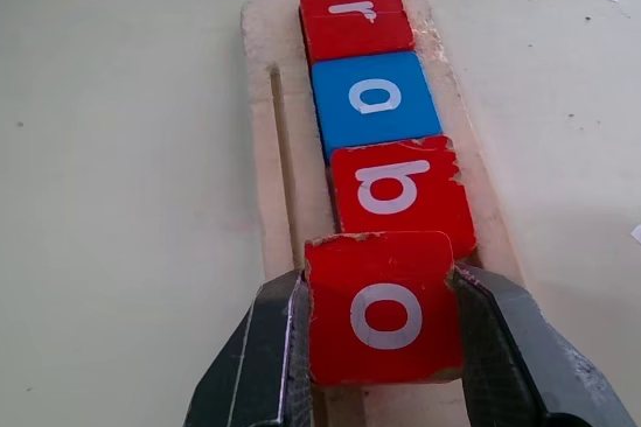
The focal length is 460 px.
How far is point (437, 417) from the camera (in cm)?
9.8
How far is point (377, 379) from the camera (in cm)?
8.6
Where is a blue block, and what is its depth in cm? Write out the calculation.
Pixel: (385, 109)
Endpoints: (318, 111), (427, 87)
Apparent size = √((427 − 318)² + (111 − 87)²) = 112 px
Actual size ≈ 3.1 cm
Depth = focal length × actual size / apparent size = 460 × 3.1 / 112 = 12.7 cm
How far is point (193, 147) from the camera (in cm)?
13.0
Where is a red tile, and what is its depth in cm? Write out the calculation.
Pixel: (349, 21)
Endpoints: (304, 27), (405, 13)
Apparent size = √((405 − 304)² + (27 − 13)²) = 102 px
Actual size ≈ 3.0 cm
Depth = focal length × actual size / apparent size = 460 × 3.0 / 102 = 13.5 cm
